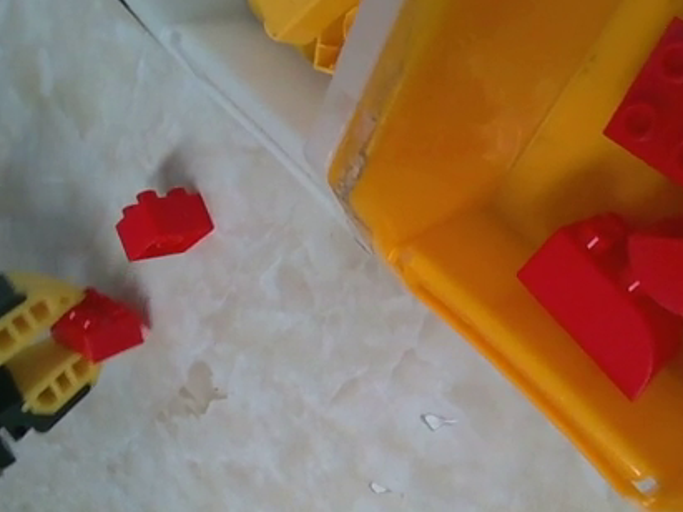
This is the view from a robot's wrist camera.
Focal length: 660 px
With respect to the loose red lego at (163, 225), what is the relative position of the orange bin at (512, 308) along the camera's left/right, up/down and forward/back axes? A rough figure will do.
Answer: 0.15 meters right / 0.04 meters down / 0.11 meters back
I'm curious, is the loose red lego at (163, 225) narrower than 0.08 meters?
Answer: yes
